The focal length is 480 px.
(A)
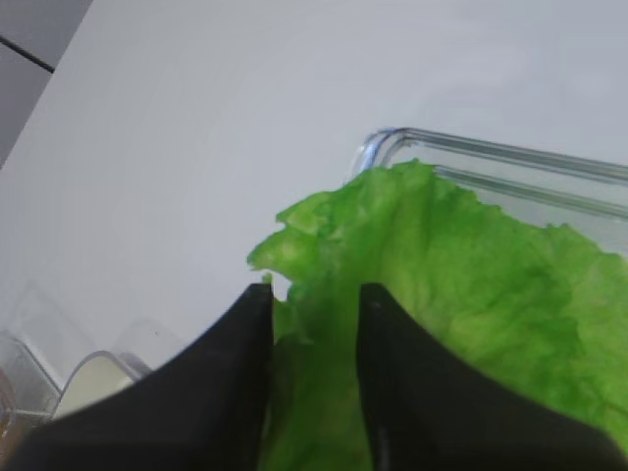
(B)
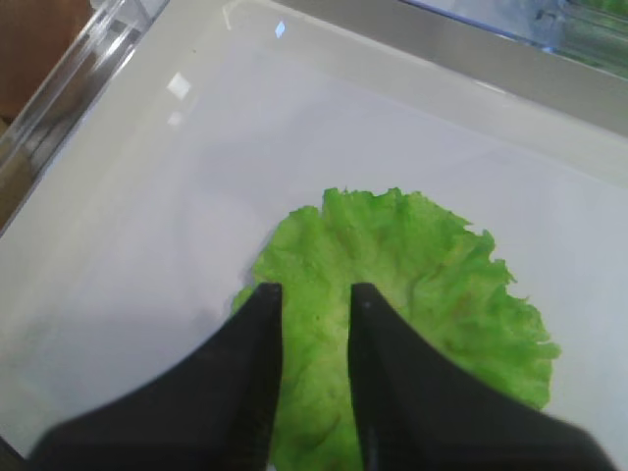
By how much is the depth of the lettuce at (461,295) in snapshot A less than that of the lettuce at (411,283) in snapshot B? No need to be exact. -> 2 in.
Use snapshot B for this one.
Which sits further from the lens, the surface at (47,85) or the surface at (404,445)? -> The surface at (47,85).
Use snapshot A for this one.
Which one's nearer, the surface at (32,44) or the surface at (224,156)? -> The surface at (224,156).
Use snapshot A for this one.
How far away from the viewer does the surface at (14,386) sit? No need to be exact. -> 14 in.
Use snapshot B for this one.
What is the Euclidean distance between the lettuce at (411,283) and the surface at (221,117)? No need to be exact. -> 5 in.
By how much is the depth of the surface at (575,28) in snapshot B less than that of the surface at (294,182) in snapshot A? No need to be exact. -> 4 in.
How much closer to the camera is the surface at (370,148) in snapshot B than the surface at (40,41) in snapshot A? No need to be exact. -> 26 in.
